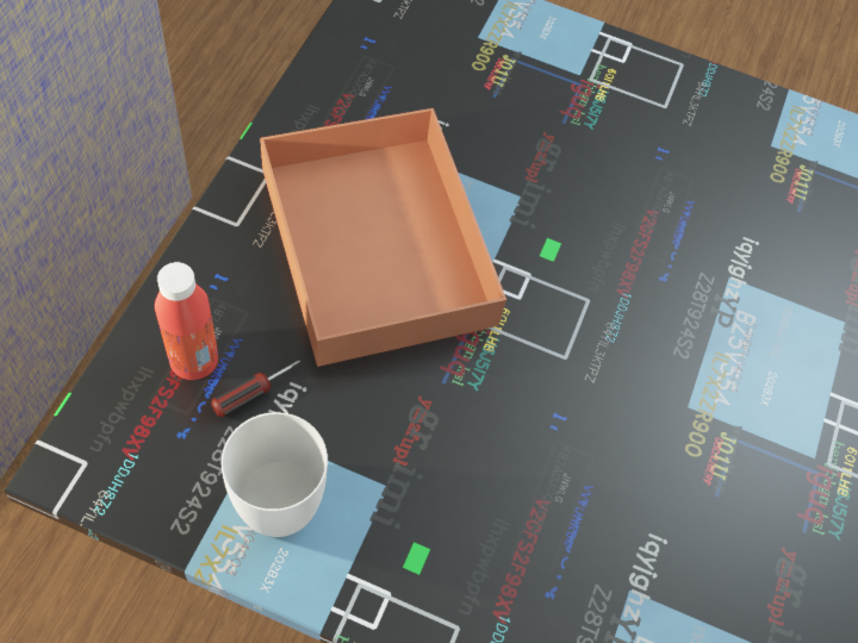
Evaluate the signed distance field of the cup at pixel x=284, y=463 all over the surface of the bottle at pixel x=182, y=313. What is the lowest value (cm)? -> 10.0
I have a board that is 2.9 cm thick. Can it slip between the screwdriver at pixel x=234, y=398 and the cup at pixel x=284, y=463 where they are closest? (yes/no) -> Yes
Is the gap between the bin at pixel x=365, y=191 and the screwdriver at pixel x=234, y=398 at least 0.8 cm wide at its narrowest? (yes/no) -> Yes
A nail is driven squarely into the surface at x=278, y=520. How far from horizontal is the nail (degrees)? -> 2
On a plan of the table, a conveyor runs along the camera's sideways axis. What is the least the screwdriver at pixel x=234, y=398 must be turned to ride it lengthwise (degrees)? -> 36
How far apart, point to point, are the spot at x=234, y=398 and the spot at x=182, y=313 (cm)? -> 11.0
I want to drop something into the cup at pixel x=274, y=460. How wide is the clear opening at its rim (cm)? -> 8.5
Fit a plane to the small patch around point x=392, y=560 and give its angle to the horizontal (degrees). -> 0
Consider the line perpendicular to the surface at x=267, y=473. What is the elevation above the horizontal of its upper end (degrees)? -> 90
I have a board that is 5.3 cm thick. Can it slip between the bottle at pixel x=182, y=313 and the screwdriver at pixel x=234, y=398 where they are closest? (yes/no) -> No
